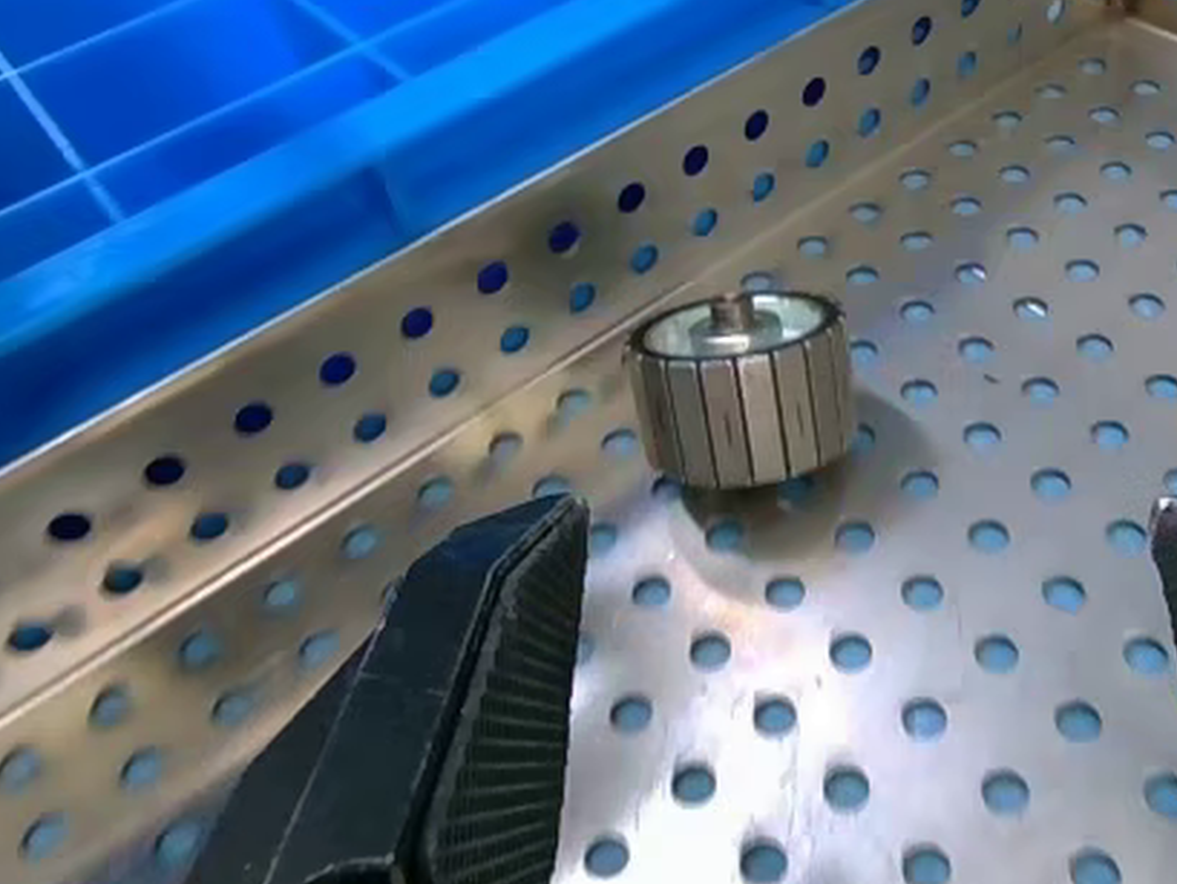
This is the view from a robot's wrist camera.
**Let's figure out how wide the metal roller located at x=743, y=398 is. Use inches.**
It measures about 1.3 inches.

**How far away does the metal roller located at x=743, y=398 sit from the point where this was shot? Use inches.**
Estimated at 6.6 inches.

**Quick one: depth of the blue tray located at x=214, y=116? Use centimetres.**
That's 21.5 centimetres.

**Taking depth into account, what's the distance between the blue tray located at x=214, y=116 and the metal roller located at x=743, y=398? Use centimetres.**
Looks like 12.4 centimetres.

